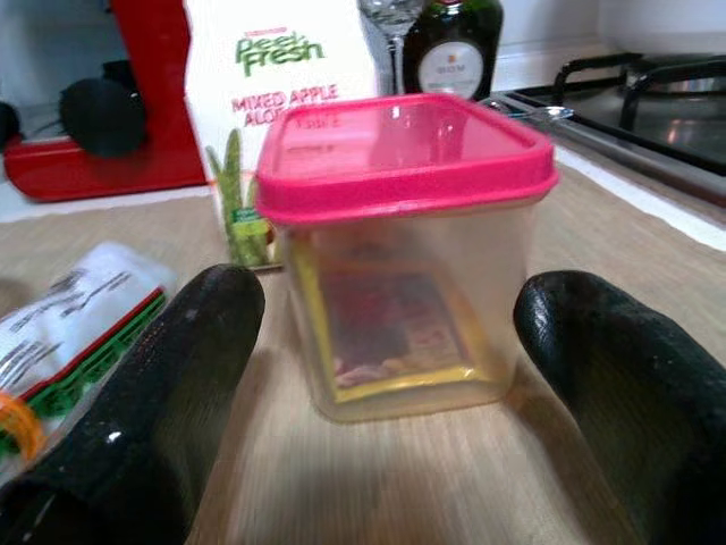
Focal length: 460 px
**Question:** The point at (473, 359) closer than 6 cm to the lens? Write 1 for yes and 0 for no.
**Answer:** 0

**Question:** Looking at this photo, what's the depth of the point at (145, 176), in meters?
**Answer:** 0.298 m

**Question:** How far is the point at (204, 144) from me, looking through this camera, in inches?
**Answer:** 5.8 in

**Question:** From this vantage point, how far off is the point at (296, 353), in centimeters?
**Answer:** 13.1 cm

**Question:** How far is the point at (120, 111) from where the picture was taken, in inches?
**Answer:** 10.7 in

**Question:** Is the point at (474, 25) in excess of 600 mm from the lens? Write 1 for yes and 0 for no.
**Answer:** 0

